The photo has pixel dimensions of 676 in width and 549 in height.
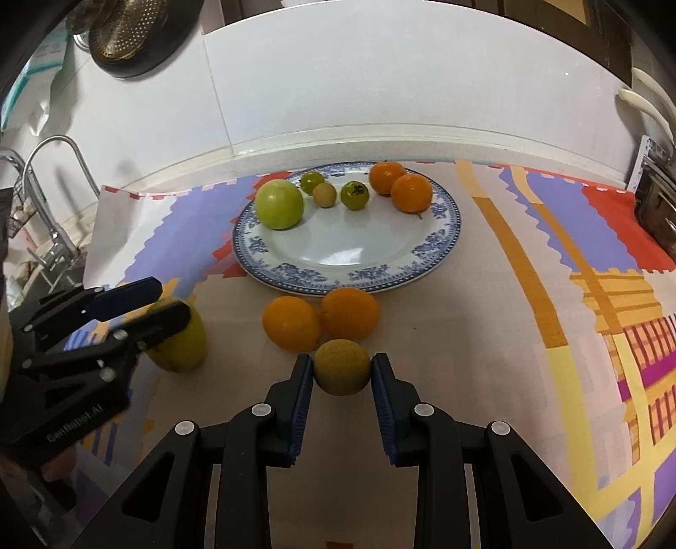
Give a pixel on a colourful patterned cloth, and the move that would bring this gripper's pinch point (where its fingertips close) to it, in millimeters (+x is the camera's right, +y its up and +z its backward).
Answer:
[549, 295], offset (168, 32, -34)

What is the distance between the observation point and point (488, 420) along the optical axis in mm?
116

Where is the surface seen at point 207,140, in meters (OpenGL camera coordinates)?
(-0.199, 0.221, -0.301)

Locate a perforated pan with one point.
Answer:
(126, 30)

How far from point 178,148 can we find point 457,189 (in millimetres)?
408

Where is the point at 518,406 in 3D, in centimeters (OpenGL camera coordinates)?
(10.5, -6.9, -11.7)

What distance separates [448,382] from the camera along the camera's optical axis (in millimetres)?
136

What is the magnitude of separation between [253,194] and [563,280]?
0.36 metres

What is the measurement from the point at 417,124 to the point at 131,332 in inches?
14.27

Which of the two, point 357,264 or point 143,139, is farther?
point 143,139

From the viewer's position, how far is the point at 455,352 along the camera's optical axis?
0.486 ft

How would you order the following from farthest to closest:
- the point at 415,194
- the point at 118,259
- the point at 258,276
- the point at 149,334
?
the point at 118,259
the point at 415,194
the point at 258,276
the point at 149,334

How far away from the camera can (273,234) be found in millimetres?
241

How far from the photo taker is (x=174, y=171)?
0.33 meters

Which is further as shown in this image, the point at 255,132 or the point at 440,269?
the point at 255,132

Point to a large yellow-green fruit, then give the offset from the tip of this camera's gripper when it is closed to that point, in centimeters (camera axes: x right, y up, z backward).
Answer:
[185,346], offset (-9.5, 0.3, -0.5)

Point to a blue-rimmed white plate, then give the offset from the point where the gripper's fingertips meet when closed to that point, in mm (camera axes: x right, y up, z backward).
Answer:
[338, 253], offset (-4, 67, -85)

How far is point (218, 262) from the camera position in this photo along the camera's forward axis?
23.0cm

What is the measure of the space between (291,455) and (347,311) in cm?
9.2

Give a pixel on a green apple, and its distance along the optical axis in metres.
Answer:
(278, 204), 0.223 metres

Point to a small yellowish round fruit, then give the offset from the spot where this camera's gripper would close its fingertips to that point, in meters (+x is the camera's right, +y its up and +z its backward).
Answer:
(341, 366), offset (-0.001, 0.003, 0.019)

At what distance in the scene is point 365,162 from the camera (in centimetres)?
30.6

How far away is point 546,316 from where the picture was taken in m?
0.15
